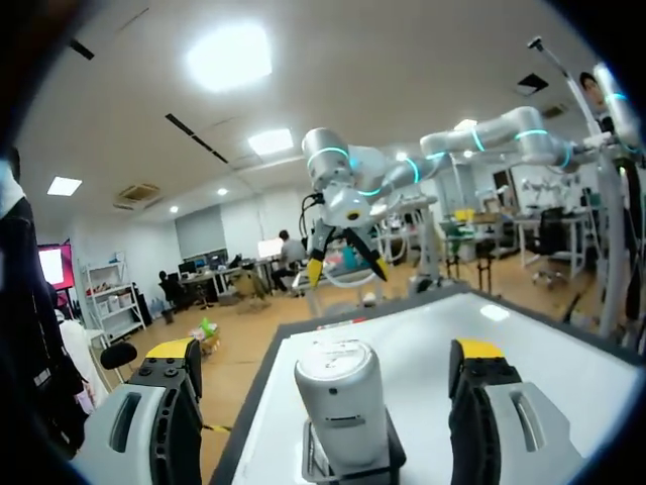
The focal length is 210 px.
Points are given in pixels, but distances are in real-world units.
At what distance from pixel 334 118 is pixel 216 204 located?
361.7cm

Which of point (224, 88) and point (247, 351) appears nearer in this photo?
point (224, 88)

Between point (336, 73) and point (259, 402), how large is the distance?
2.466 meters

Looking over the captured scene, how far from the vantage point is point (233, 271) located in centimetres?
423.7

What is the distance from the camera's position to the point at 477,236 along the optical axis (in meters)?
1.792

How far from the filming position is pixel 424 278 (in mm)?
2227

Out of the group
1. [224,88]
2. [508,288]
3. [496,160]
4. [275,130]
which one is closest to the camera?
[224,88]

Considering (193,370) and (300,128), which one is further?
(300,128)

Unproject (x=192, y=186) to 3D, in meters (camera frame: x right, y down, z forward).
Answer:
(-2.694, -1.262, 3.487)

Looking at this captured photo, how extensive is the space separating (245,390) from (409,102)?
372.6 cm

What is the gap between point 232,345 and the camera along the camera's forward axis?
2.223 metres

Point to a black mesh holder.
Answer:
(348, 473)

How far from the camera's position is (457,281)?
1.922m

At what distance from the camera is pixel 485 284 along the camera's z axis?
218.0 centimetres

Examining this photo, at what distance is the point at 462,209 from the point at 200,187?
5689 millimetres

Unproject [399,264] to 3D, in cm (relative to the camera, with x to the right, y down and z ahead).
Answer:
(168.3, 33.5, 489.9)

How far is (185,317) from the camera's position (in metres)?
3.582

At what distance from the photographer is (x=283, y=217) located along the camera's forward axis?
4.813 m

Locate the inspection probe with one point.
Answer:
[343,399]
